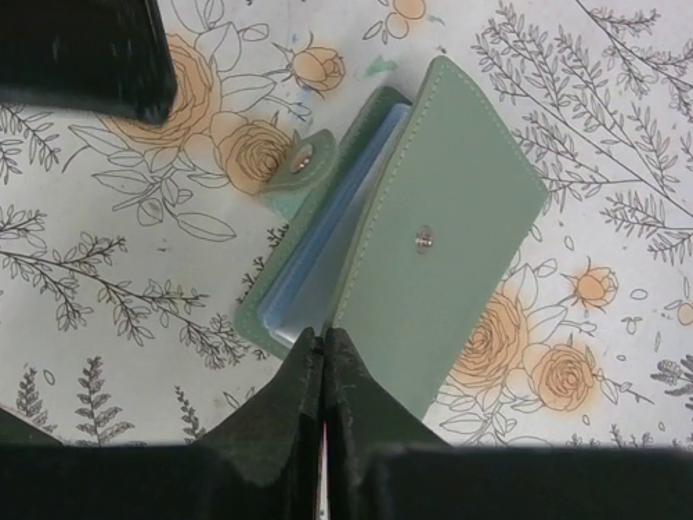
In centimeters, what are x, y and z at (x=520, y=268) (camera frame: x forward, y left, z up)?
(23.7, -6.8, -0.4)

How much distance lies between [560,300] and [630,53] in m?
0.11

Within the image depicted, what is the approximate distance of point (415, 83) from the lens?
226 millimetres

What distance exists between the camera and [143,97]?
0.480 ft

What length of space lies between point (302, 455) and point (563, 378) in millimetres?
193

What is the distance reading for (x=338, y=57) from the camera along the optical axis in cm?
21.8

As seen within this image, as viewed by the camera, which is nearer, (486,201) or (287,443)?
(287,443)

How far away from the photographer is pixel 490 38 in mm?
235

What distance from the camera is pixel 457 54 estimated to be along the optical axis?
0.757ft

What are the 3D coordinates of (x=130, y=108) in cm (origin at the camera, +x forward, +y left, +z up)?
(14.4, 5.3, 3.7)

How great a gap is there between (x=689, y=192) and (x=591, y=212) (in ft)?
0.17

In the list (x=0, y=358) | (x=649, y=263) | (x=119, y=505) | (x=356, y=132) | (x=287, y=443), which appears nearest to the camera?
(x=119, y=505)

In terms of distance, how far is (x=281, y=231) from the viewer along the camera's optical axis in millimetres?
211

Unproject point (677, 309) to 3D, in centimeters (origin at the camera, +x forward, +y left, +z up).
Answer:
(25.7, -14.0, -2.1)

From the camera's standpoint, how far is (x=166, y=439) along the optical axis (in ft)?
0.65

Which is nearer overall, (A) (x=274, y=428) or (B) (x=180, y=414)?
(A) (x=274, y=428)

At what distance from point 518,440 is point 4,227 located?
0.20 metres

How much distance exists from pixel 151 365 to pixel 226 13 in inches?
4.87

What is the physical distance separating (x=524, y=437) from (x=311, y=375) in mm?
155

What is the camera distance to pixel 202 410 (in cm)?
20.2

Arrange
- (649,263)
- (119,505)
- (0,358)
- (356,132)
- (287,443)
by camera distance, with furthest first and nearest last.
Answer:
(649,263)
(356,132)
(0,358)
(287,443)
(119,505)

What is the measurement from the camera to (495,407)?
0.762 feet

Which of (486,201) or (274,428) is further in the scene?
(486,201)
